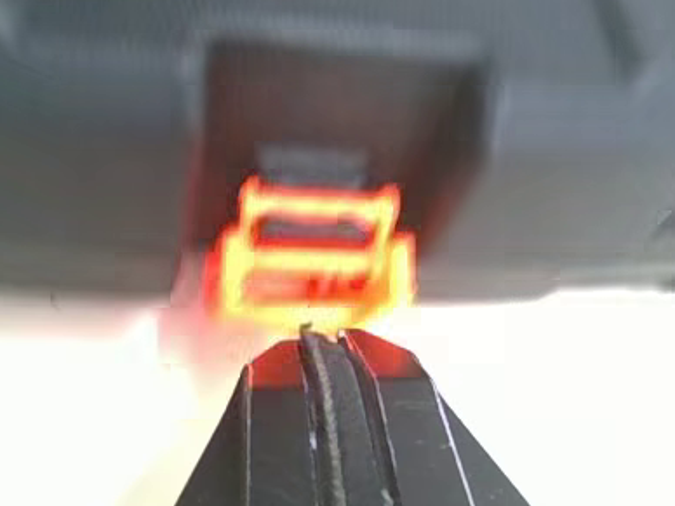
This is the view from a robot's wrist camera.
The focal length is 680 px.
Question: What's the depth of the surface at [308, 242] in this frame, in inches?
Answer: 3.7 inches

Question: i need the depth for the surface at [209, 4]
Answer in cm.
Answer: 7.4 centimeters

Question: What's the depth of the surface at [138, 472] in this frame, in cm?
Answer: 10.5 centimeters

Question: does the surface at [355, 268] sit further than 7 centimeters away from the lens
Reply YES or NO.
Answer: YES

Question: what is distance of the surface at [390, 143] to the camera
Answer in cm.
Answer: 9.0 centimeters

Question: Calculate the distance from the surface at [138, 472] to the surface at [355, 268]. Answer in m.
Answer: 0.048 meters

